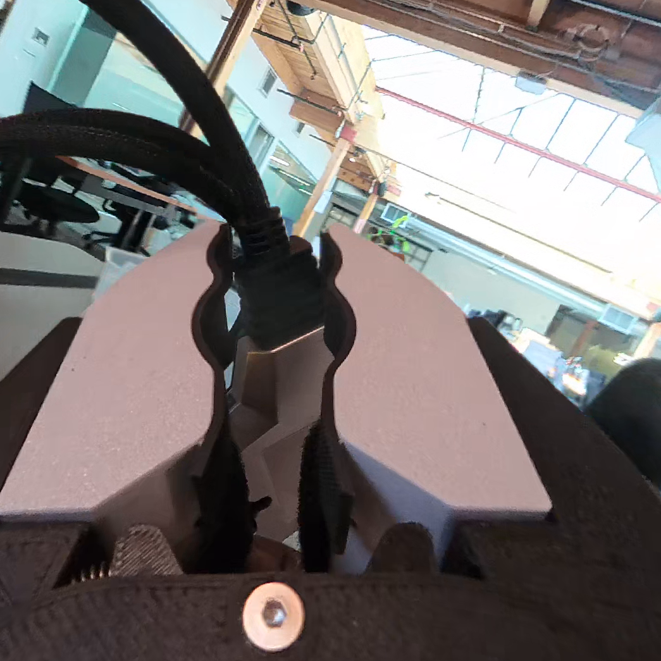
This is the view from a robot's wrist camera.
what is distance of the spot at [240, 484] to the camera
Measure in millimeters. 135 millimeters
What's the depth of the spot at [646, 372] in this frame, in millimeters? 261 millimeters
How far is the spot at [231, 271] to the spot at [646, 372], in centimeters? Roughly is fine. 22 centimeters
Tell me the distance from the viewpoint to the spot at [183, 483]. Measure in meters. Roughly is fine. 0.07 meters
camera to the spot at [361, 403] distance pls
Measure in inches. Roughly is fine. 3 inches
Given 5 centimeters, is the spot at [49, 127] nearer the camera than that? no
